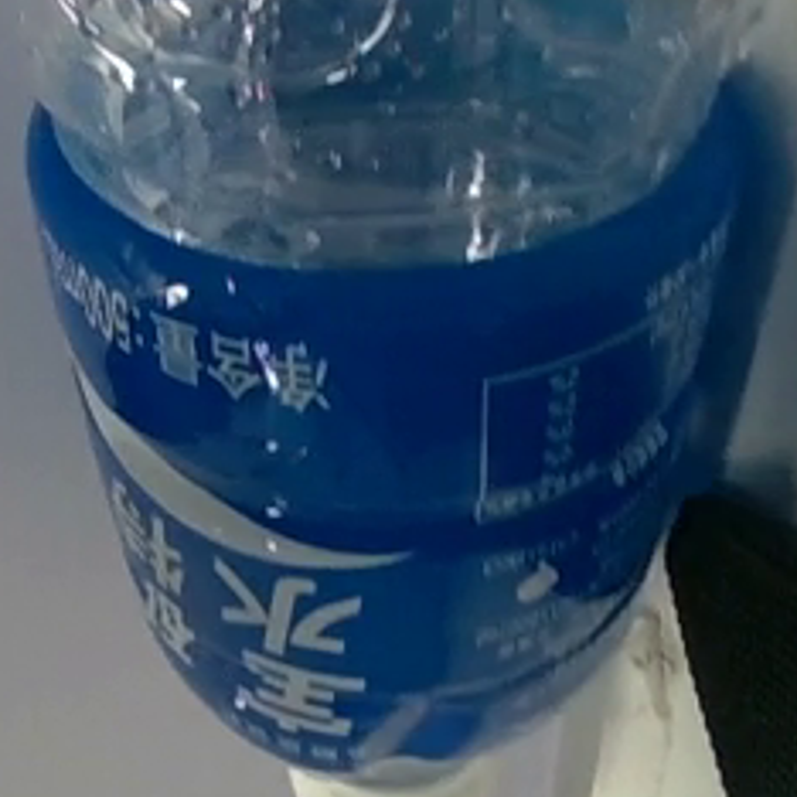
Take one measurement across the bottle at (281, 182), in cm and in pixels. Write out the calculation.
True size: about 5.8 cm
Edge pixels: (32, 182), (740, 182)
Size in the image = 740 - 32 = 708 px
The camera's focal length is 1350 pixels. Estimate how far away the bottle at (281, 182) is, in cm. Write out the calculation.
Distance from the camera = focal length * true size / size in the image = 1350 * 5.8 / 708 = 11.1 cm
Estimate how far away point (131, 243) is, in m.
0.104
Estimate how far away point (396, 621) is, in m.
0.119
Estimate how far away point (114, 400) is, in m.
0.115
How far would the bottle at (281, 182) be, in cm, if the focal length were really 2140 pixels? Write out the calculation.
Distance from the camera = focal length * true size / size in the image = 2140 * 5.8 / 708 = 17.5 cm
